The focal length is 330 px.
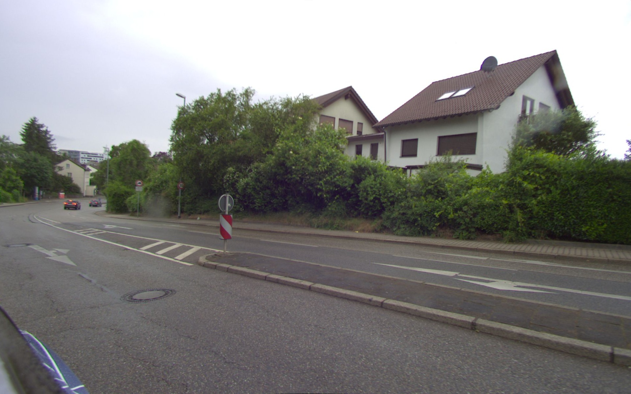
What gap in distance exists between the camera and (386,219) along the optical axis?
15245mm

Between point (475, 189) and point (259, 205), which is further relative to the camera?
point (259, 205)

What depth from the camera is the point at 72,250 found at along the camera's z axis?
10.2 meters

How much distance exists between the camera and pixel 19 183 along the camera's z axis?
70.0 m

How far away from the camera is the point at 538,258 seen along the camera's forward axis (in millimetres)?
9686

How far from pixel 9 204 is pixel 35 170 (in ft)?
58.5

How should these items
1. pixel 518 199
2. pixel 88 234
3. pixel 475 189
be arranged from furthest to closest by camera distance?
pixel 88 234, pixel 475 189, pixel 518 199

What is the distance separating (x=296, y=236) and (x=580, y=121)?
1304 centimetres

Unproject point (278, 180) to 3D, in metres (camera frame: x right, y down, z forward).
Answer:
(-1.88, -0.88, 19.22)

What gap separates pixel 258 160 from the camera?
21838mm

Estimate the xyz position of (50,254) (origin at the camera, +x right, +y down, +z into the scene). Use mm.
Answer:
(-7514, 1636, 9461)

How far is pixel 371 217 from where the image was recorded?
1696 centimetres

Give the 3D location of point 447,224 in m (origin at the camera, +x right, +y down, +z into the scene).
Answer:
(5.62, 1.13, 13.48)

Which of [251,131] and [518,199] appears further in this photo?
[251,131]

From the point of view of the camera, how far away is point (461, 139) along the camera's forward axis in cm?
2206

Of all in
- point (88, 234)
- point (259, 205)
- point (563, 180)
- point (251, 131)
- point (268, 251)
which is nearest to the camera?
point (268, 251)

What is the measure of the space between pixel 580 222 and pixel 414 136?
15.3m

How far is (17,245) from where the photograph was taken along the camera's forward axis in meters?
11.2

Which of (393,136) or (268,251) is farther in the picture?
(393,136)

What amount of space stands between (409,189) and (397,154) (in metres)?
10.8

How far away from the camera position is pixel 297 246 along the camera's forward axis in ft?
37.6

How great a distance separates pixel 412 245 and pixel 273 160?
31.0 feet

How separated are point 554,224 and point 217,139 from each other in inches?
933
